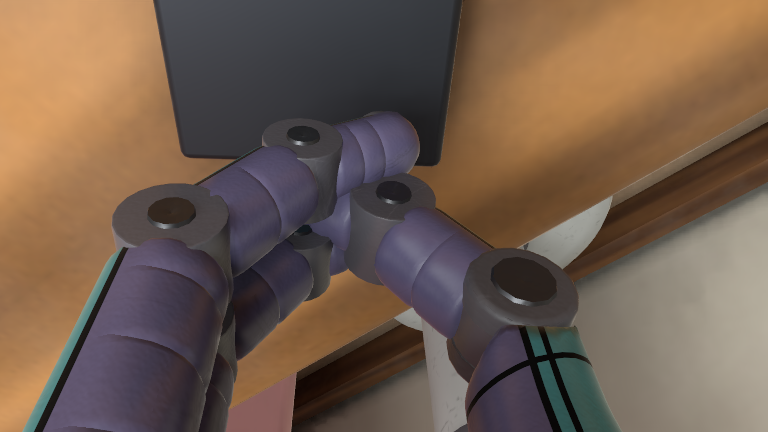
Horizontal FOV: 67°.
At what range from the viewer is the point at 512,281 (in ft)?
0.220

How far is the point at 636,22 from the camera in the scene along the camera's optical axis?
0.111 m

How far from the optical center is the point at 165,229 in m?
0.058

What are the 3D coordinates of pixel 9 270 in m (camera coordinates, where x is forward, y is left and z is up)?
(0.143, 0.093, -0.014)

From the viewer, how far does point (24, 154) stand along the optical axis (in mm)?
123

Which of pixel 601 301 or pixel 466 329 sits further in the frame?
pixel 601 301

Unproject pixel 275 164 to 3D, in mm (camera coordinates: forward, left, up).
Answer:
(70, 13, 6)

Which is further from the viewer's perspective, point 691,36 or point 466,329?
point 691,36

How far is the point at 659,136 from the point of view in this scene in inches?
5.00

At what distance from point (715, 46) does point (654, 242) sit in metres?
1.095

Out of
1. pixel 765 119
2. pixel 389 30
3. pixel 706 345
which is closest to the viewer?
pixel 389 30

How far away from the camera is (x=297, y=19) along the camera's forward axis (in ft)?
0.320

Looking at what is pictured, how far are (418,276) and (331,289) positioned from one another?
0.082m

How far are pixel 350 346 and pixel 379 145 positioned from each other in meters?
1.322

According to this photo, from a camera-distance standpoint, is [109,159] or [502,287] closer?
[502,287]

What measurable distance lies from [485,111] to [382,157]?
0.048 meters

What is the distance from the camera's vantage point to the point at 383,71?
0.340 ft

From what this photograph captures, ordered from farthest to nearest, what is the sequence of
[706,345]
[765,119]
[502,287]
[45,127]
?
[765,119] → [706,345] → [45,127] → [502,287]

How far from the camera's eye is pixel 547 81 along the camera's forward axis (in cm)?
11.8

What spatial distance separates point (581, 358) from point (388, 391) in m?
1.309

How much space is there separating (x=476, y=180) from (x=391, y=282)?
6.2cm

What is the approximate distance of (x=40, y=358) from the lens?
0.538 ft

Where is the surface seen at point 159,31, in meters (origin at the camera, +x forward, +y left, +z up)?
(0.099, 0.038, 0.032)
